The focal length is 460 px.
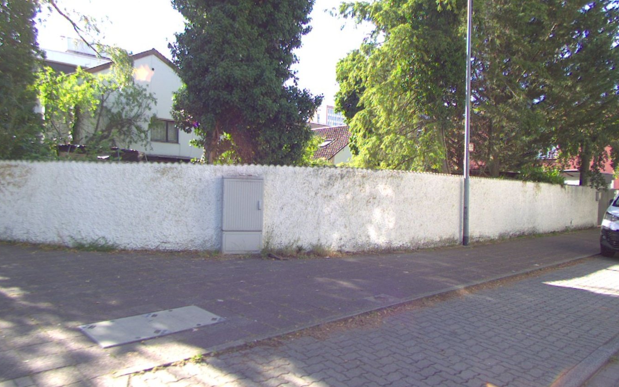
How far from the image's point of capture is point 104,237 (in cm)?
829

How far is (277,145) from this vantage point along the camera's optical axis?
9.63m

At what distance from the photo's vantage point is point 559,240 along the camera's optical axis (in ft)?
46.2

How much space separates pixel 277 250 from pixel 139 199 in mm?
2780

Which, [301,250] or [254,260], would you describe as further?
[301,250]

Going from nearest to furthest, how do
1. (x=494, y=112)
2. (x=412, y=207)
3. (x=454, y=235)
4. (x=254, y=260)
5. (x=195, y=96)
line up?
(x=254, y=260) < (x=195, y=96) < (x=412, y=207) < (x=454, y=235) < (x=494, y=112)

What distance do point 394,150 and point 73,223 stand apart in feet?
39.0

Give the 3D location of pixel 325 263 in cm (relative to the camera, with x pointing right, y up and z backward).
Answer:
(26, -115, -782)

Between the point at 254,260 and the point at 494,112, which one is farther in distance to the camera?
the point at 494,112

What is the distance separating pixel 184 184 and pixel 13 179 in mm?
3363

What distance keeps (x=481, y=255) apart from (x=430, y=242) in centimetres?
135

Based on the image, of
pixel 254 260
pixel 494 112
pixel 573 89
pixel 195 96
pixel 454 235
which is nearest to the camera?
pixel 254 260

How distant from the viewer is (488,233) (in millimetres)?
13210

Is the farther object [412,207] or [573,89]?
[573,89]

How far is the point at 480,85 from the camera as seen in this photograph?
18.2 meters

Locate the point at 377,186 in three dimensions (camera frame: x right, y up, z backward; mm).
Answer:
(1450, 150, -9872)

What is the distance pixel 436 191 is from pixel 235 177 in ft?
17.2

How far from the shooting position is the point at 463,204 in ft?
39.7

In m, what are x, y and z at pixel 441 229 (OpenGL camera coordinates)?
(3.18, -0.85, -11.37)

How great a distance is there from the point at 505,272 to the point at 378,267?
87.8 inches

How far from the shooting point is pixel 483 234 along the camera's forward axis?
42.5ft

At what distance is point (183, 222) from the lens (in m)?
8.41

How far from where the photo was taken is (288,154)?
9.59 metres
